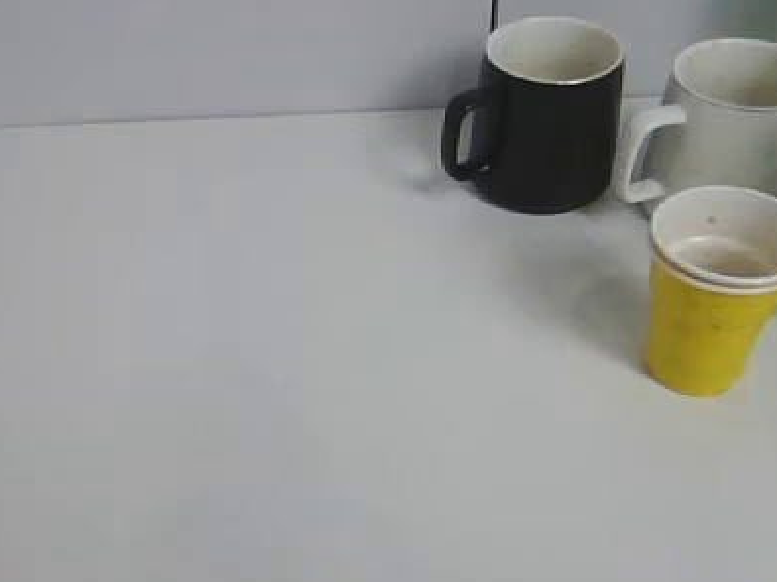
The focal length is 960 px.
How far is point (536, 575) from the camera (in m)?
0.417
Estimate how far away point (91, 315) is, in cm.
54.2
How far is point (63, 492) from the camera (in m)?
0.455
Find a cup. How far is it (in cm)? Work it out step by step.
Position in the image: (730, 244)
Endpoints: (725, 389), (733, 187)
Span in pixels = √((733 - 725)² + (389 - 187)²) = 202 px
Physical span ≈ 9.8 cm
Depth = focal length × physical span / span in pixels = 960 × 9.8 / 202 = 46.6 cm
